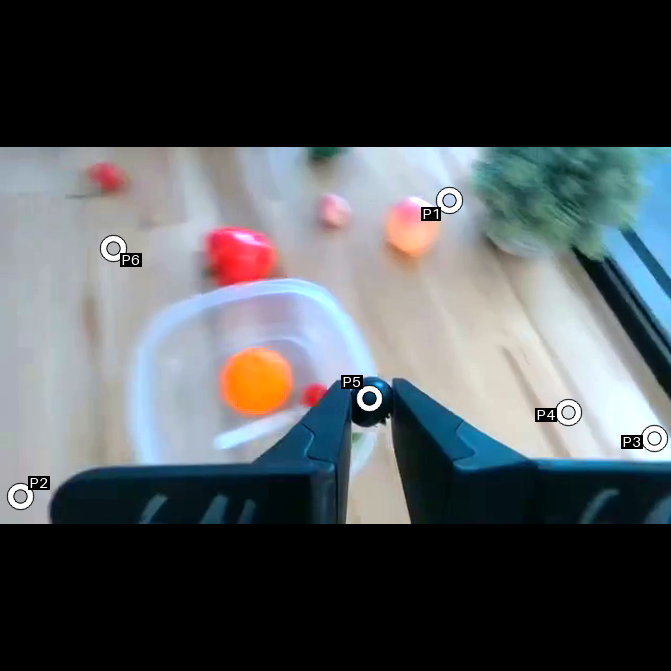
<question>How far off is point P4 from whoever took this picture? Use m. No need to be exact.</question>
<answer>0.32m.</answer>
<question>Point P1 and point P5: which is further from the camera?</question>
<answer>Point P1.</answer>
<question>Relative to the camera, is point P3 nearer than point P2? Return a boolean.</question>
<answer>False</answer>
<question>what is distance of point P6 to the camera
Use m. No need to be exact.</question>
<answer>0.33m.</answer>
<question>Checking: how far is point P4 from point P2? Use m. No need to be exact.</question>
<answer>0.46m.</answer>
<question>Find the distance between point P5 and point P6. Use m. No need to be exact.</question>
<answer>0.35m.</answer>
